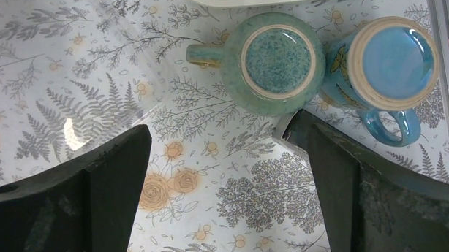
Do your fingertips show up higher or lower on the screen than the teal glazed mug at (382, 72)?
lower
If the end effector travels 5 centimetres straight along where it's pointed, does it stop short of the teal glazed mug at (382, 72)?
yes
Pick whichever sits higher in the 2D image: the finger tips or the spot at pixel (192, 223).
the finger tips
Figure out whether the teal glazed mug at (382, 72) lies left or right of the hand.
right
